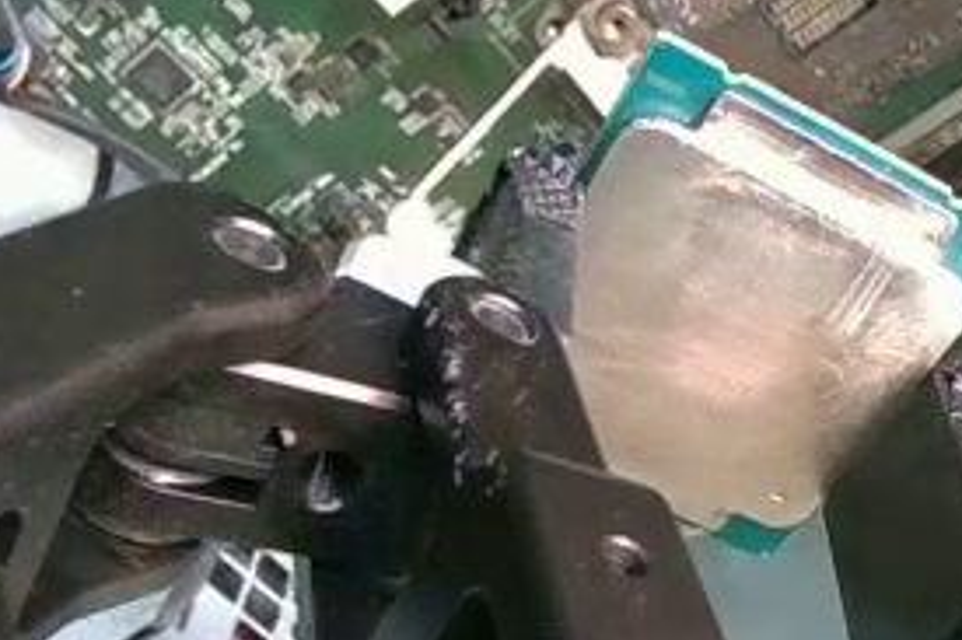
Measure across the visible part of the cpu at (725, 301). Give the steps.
Physical size ~ 3.9 cm
Edges: (581, 220), (892, 395)
Apparent size = sqrt((892 - 581)**2 + (395 - 220)**2) = 357 px
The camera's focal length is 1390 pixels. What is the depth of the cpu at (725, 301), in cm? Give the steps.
Distance from the camera = focal length * physical size / apparent size = 1390 * 3.9 / 357 = 15.2 cm
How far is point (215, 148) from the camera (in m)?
0.306
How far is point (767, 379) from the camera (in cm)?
14.9
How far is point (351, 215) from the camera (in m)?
0.314
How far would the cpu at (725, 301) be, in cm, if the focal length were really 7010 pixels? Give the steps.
Distance from the camera = focal length * physical size / apparent size = 7010 * 3.9 / 357 = 76.6 cm
